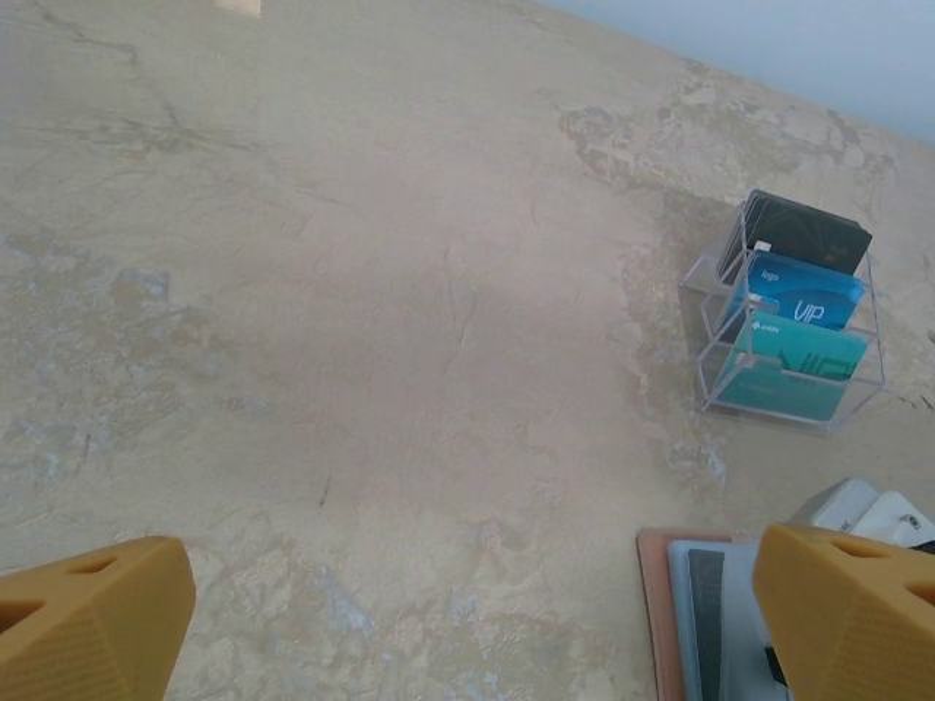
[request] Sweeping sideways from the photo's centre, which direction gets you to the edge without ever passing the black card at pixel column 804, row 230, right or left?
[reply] left
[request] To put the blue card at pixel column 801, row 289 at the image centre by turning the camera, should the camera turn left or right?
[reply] right
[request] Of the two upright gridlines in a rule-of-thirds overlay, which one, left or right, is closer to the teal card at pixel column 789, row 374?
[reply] right
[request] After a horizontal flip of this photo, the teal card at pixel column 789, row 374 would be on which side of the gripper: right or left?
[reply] left
